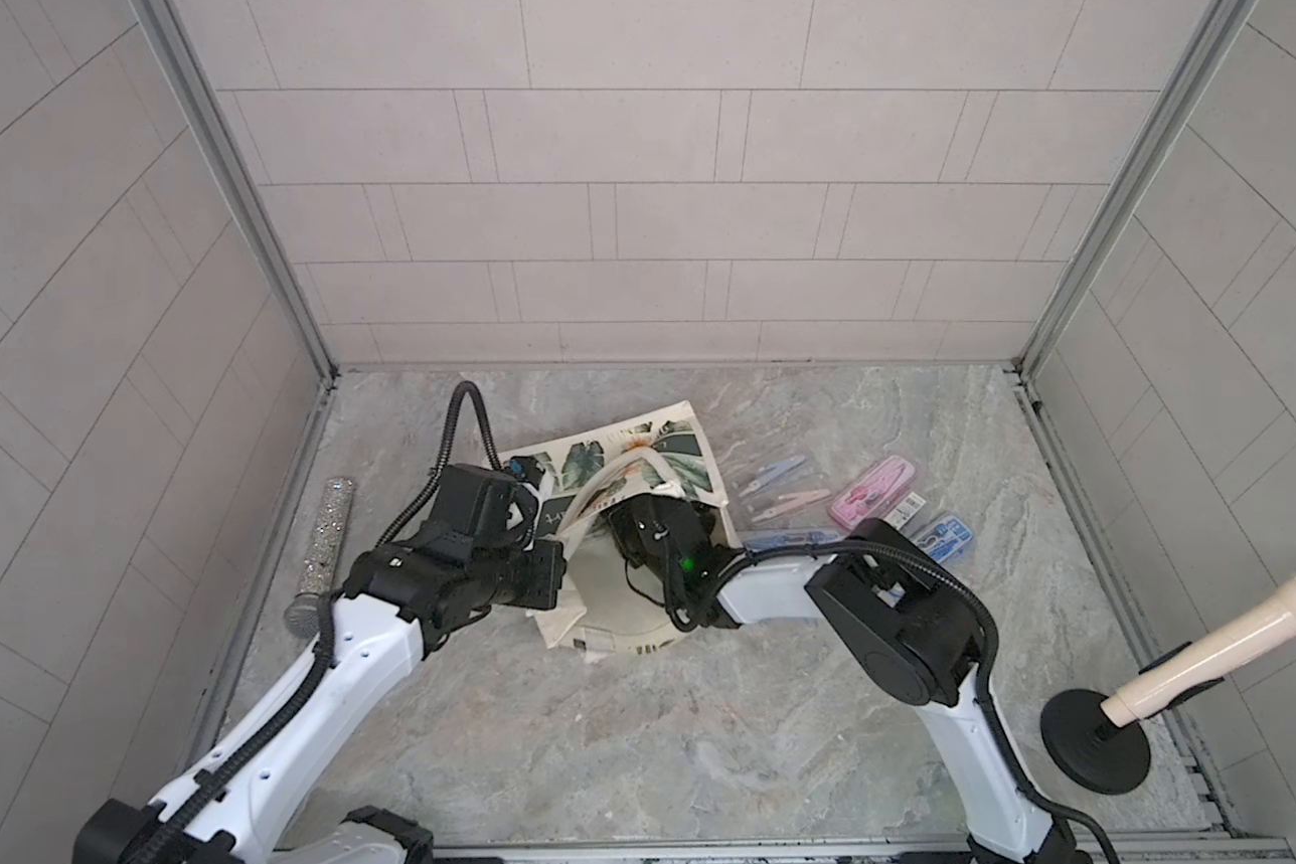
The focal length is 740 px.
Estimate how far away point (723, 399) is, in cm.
116.9
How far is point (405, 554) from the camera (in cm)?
57.5
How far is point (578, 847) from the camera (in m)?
0.776
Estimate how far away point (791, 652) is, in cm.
90.6
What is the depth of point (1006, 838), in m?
0.624
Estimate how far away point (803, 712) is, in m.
0.860
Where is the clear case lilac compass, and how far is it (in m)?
(764, 475), 1.065 m
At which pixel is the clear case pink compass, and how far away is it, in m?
(785, 503), 1.034 m
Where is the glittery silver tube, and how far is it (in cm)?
(331, 522), 97.2 cm
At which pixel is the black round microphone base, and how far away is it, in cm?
(1082, 742), 81.0 cm
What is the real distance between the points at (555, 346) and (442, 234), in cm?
25.9
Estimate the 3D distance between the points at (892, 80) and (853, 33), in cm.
8.4
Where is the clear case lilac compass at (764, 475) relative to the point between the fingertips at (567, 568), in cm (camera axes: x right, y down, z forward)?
25.5, -8.5, 25.7
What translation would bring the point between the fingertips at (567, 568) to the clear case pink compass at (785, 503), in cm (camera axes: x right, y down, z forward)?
28.0, -4.8, 22.6
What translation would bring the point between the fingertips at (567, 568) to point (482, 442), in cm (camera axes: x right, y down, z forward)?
-7.1, -14.0, -9.6
